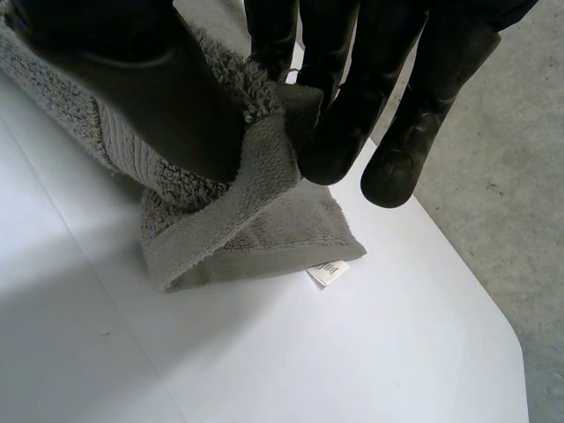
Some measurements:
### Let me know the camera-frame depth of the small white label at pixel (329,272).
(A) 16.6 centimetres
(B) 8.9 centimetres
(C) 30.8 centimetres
C

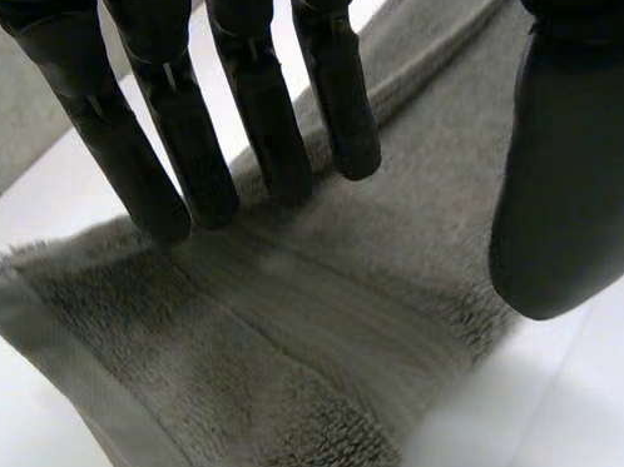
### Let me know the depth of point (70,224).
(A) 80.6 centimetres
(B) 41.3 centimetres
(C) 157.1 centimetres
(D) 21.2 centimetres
B

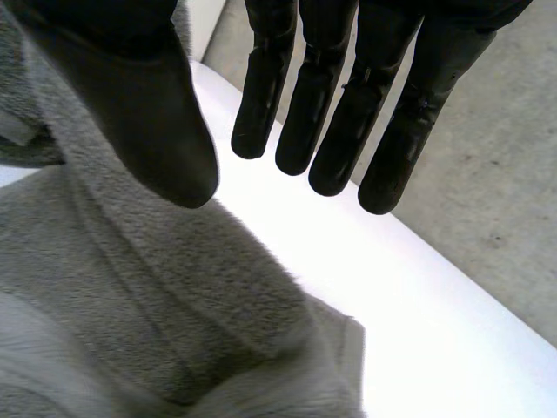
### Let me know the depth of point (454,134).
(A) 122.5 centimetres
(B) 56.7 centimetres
B

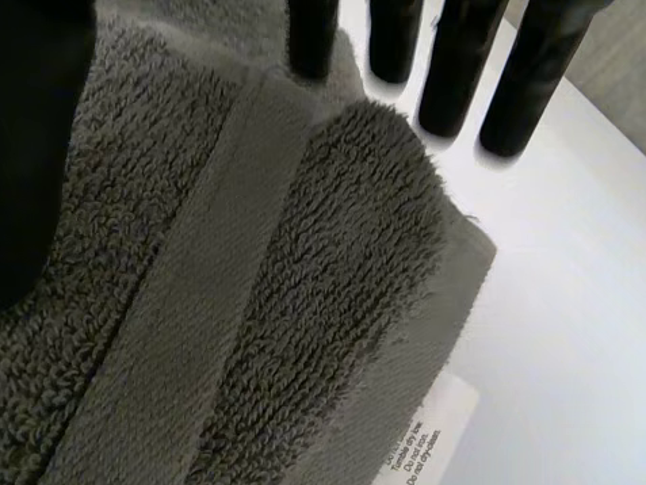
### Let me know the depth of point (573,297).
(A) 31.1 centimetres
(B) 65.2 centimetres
A

